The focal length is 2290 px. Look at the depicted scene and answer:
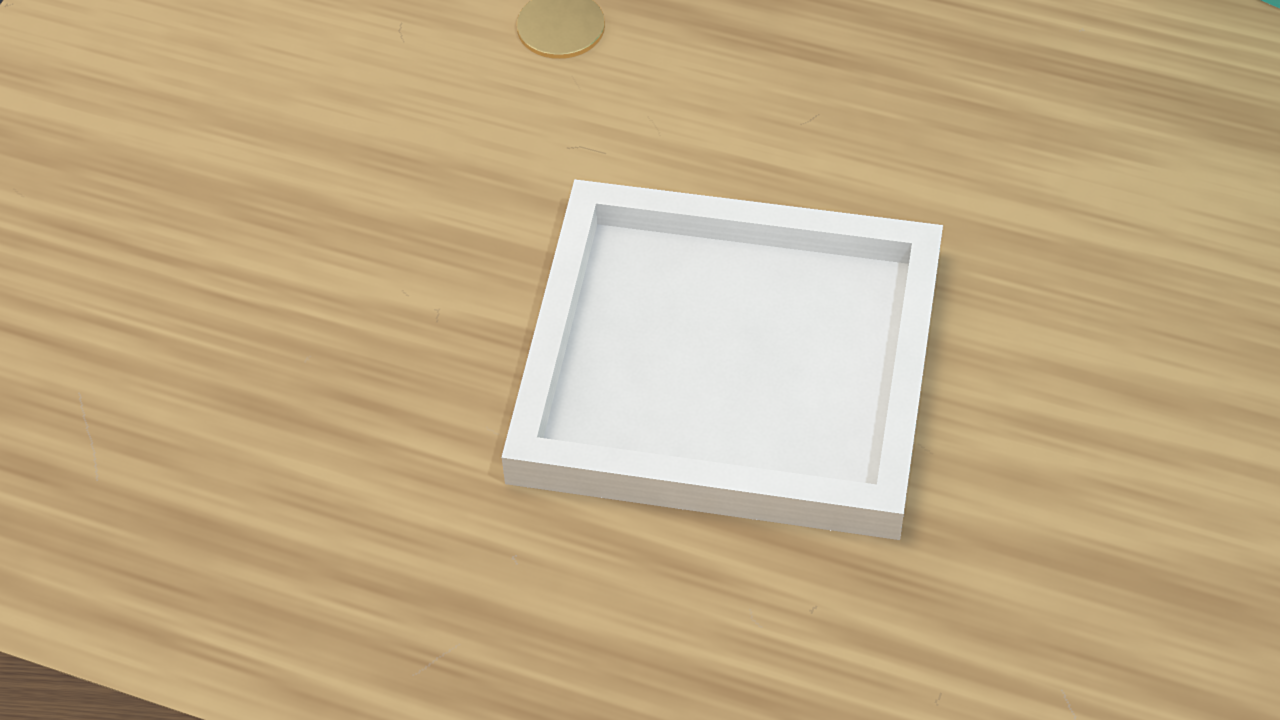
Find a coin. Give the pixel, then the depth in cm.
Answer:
(560, 27), 61.3 cm

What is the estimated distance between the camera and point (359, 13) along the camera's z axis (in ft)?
2.036

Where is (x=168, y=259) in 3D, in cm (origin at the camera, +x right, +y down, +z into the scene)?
(-11.8, -2.5, 57.2)

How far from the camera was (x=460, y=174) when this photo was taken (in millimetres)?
586

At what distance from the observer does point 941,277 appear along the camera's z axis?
22.13 inches

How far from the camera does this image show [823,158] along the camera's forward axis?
0.586 meters

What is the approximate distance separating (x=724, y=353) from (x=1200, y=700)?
0.136 m

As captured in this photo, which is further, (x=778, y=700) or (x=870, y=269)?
(x=870, y=269)

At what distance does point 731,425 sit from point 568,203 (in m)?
0.073

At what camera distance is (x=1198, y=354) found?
0.547 meters

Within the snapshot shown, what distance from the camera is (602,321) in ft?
1.814

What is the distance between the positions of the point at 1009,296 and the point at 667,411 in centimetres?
9.1

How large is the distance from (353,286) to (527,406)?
64mm

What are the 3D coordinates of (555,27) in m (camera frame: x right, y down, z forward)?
(-0.023, -0.089, 0.613)

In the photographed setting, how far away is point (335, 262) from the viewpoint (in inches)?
22.43

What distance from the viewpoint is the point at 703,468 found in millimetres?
517

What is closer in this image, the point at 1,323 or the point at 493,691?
the point at 493,691
